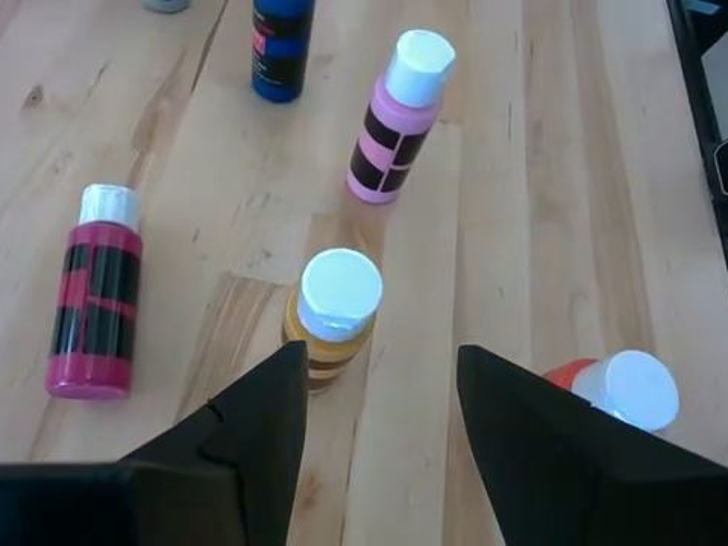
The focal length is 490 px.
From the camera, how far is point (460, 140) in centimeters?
33.0
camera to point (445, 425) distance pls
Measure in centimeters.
24.8
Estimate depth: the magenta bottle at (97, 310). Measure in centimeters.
20.1
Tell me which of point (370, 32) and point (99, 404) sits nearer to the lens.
point (99, 404)
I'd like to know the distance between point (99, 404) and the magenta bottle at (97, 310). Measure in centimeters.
4.7
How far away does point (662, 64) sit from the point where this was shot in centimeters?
41.3
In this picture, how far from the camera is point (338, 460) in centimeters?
23.0
